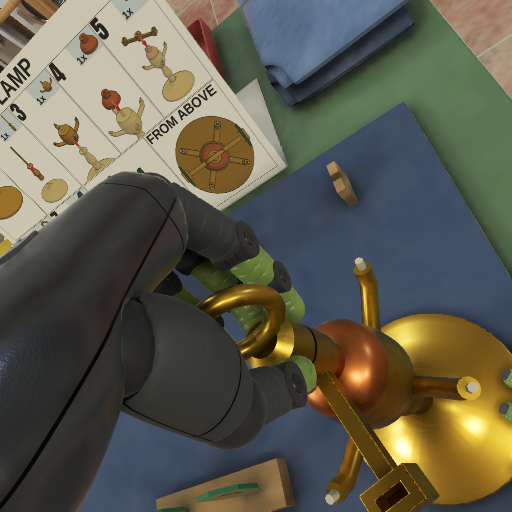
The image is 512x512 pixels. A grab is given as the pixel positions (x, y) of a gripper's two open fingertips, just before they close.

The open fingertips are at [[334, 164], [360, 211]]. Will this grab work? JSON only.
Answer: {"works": true}

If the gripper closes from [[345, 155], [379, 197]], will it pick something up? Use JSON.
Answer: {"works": false, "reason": "slips"}

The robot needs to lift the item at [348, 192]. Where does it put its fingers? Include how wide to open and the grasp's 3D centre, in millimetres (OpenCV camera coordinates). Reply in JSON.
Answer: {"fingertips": [[333, 195], [359, 179]], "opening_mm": 33, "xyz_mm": [99, -75, 490]}

